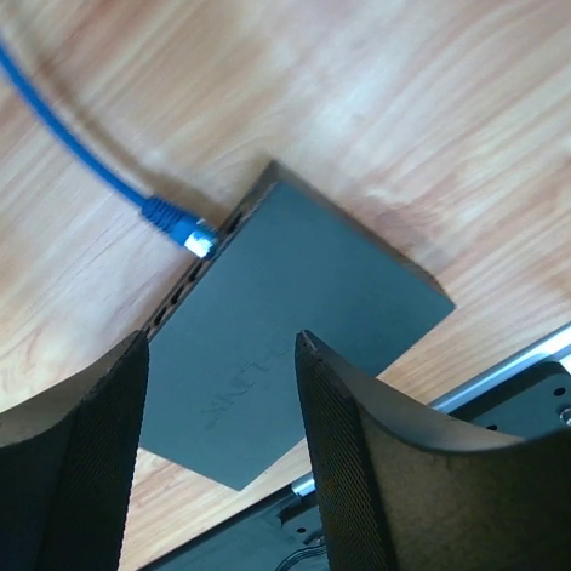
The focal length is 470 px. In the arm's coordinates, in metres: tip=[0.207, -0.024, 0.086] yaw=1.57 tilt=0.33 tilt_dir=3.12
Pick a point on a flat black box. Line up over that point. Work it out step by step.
Flat black box: pixel (303, 317)
Going straight down, the gripper lands at: (221, 266)
Gap right in the image ≈ 0.035 m
Gap up in the image ≈ -0.025 m
Image right, in the arm's axes = (cos(yaw), sin(yaw)) = (cos(1.57), sin(1.57)) = (0.001, 1.000)
Image up, in the arm's axes = (-sin(yaw), cos(yaw)) = (-1.000, 0.001)
Move = gap right * image right + gap up * image up = 0.035 * (0.001, 1.000) + (-0.025) * (-1.000, 0.001) = (0.025, 0.035) m
Target = tip + move = (0.207, -0.024) + (0.025, 0.035) = (0.232, 0.011) m
Length of the move = sqrt(0.025^2 + 0.035^2) = 0.043 m
Lined up before the move (within 0.02 m)? 0.043 >= 0.02, so no
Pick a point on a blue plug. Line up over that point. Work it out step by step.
Blue plug: pixel (172, 220)
Going straight down, the gripper lands at: (221, 266)
Gap right in the image ≈ -0.020 m
Gap up in the image ≈ 0.017 m
Image right, in the arm's axes = (cos(yaw), sin(yaw)) = (cos(1.57), sin(1.57)) = (0.001, 1.000)
Image up, in the arm's axes = (-sin(yaw), cos(yaw)) = (-1.000, 0.001)
Move = gap right * image right + gap up * image up = -0.020 * (0.001, 1.000) + 0.017 * (-1.000, 0.001) = (-0.017, -0.020) m
Target = tip + move = (0.207, -0.024) + (-0.017, -0.020) = (0.190, -0.044) m
Length of the move = sqrt((-0.017)^2 + (-0.020)^2) = 0.026 m
Lined up before the move (within 0.02 m)? 0.026 >= 0.02, so no
